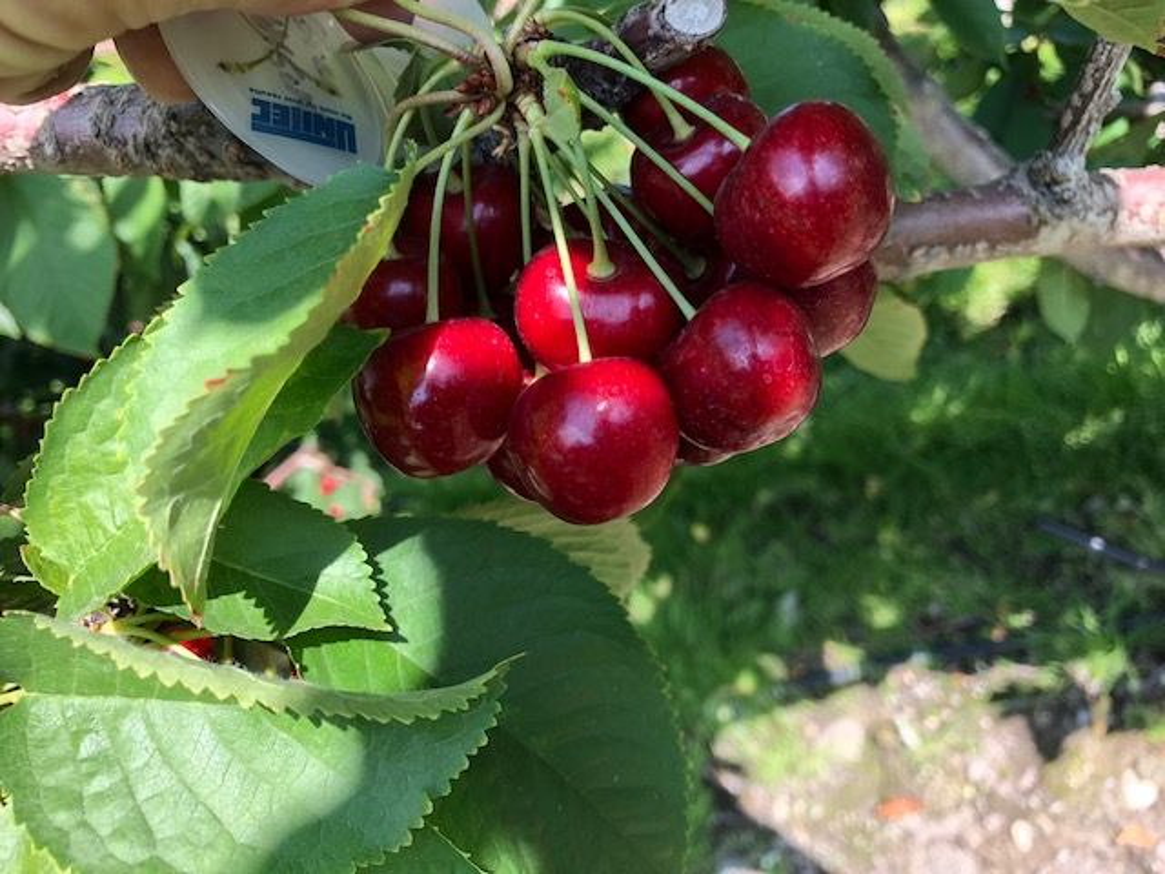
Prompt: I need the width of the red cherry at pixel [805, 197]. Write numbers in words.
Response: Twenty-seven millimetres

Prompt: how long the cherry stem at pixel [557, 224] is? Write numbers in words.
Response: Forty-one millimetres

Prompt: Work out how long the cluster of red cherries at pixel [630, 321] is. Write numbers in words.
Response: Eighty-six millimetres

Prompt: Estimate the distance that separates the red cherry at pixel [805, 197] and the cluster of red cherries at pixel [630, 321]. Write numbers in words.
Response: Thirty-four millimetres

